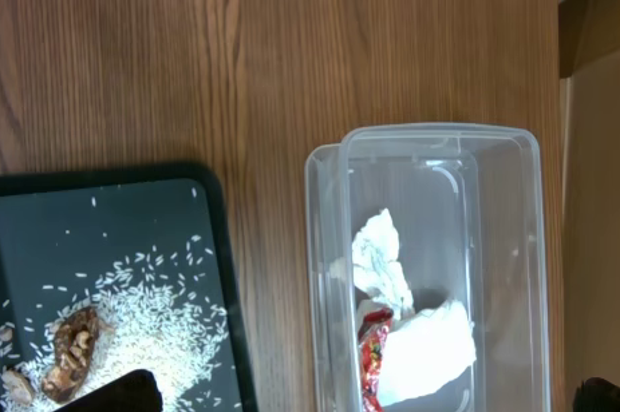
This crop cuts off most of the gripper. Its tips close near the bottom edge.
Input: Camera view: the black tray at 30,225 left or right of the gripper?
Output: left
Input: how much distance between gripper fingers and the red wrapper at 378,320
Answer in centimeters. Number only.
Output: 28.6
Input: Estimate how much forward motion is left before the fingertips draw level with the black tray. Answer in centimeters. Number only.
Output: 22.1
